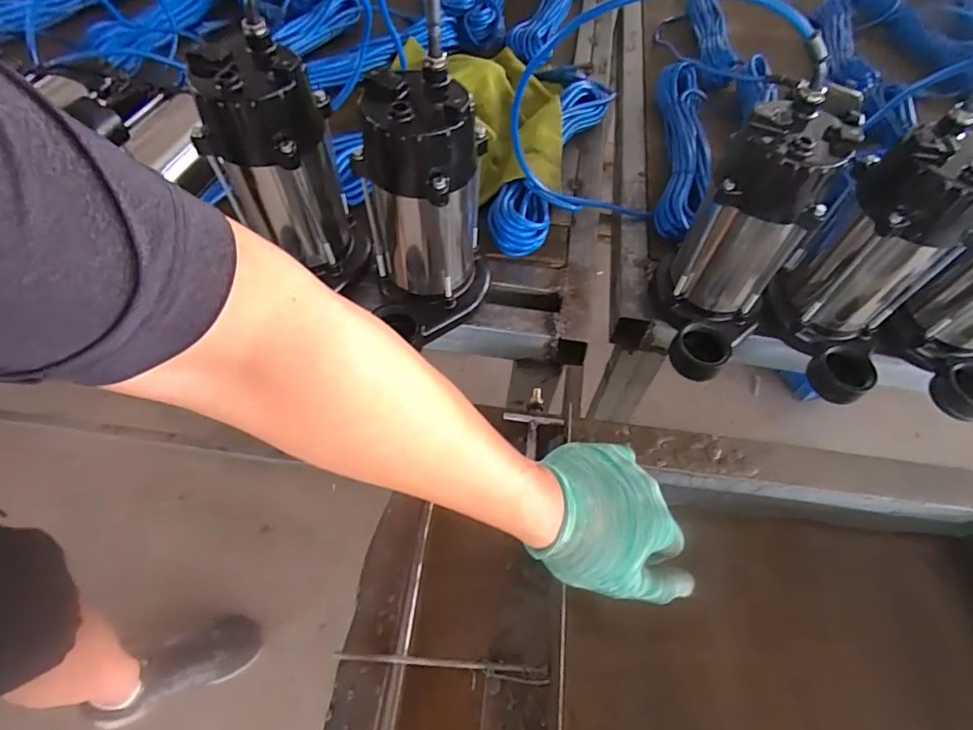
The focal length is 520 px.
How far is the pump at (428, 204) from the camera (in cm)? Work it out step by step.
Opposite edges: (426, 59), (430, 343)
Actual size ≈ 26.1 cm
Apparent size = sqrt((430 - 426)^2 + (343 - 59)^2) = 284 px
Depth = focal length * actual size / apparent size = 520 * 26.1 / 284 = 47.8 cm
